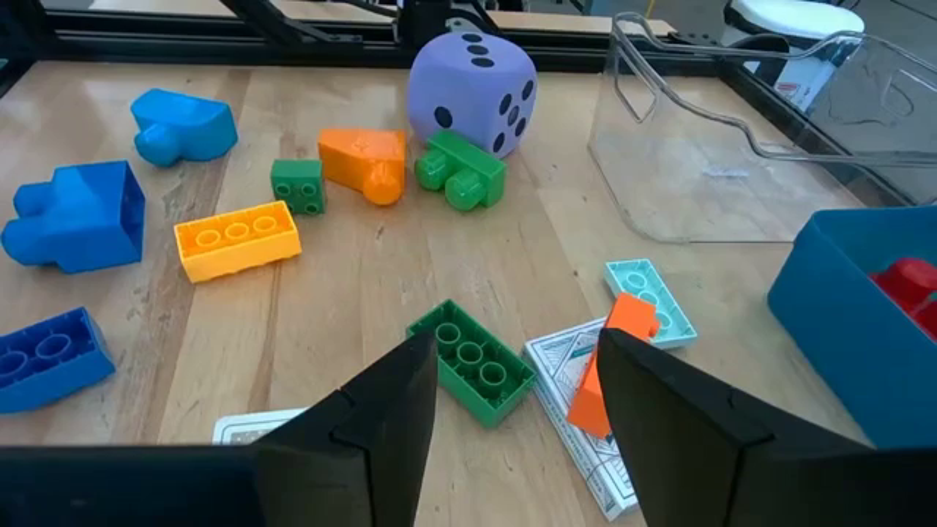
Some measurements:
Side to side, the width of the purple die at (x=473, y=73) is about 4 in.
The distance between the camera and the orange brick at (x=362, y=154) comes out to 13 in.
Measured from the camera, the purple die at (x=473, y=73) is 13 in away.
The green brick at (x=489, y=397) appears at a camera distance of 9 in.
